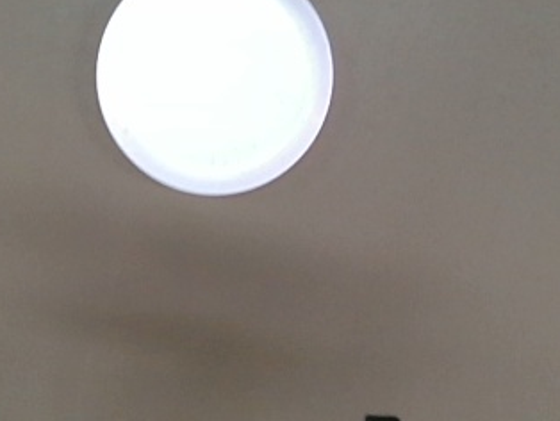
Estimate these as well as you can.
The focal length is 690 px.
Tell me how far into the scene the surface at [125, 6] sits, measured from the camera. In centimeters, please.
52.5

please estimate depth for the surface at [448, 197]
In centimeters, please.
59.1

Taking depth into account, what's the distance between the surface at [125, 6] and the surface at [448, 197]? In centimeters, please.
30.6

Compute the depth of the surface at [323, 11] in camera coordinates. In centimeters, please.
55.3

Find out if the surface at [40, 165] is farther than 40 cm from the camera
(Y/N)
Y

